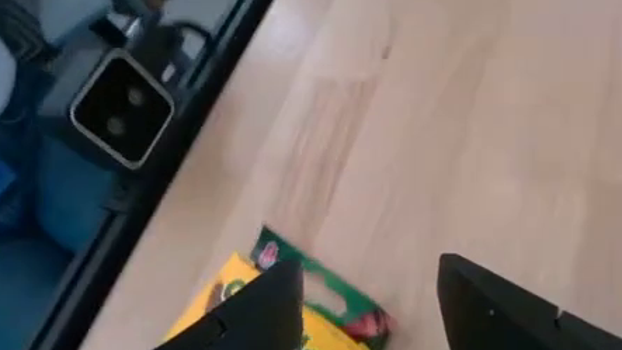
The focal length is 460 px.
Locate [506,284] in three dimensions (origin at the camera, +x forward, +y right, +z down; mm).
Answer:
(84, 37, 21)

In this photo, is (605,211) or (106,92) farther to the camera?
(106,92)

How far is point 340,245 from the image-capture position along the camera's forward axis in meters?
0.179

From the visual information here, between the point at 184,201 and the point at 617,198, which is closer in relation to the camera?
the point at 617,198

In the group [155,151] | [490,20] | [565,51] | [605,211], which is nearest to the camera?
[605,211]

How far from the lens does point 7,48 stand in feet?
1.989

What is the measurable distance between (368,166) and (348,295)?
0.058 meters

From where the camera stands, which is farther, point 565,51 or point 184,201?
point 184,201

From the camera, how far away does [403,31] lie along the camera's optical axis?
23.1 cm

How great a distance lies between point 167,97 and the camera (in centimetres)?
24.1

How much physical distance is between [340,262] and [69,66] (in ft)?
0.512

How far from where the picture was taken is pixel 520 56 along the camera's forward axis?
19.4 centimetres

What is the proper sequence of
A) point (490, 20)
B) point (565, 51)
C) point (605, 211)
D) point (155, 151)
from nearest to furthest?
point (605, 211), point (565, 51), point (490, 20), point (155, 151)

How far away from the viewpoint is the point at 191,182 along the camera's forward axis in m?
0.233

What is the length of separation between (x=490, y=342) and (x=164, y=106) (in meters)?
0.205

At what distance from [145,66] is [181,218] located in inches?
3.12

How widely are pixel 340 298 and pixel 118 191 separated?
13.5cm

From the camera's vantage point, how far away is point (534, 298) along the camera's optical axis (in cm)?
7.7

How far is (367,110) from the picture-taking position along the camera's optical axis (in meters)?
0.212

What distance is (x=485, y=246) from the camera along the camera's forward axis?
15.6 centimetres

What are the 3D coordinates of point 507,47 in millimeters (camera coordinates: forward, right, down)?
(200, 87, -56)

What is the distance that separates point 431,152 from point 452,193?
0.071 feet

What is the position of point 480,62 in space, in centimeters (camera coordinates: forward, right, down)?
(20.1, 7.6, -5.0)
